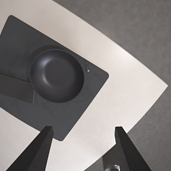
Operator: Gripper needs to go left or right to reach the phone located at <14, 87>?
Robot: Left
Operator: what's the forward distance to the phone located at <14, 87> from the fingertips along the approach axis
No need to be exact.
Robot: Approximately 9in
